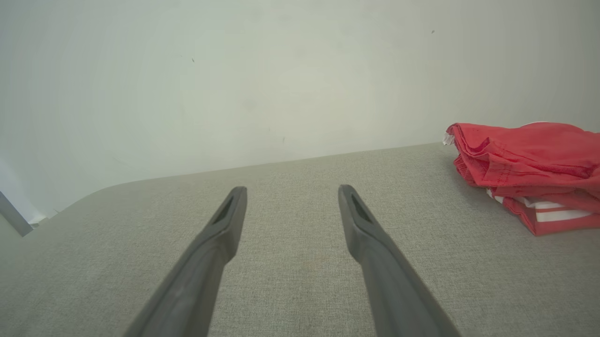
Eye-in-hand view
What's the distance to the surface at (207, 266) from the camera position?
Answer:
69mm
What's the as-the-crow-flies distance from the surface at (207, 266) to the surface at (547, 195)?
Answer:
285mm
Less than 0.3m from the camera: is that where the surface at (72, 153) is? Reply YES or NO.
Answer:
NO
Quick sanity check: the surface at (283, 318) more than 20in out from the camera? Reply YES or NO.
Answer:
NO
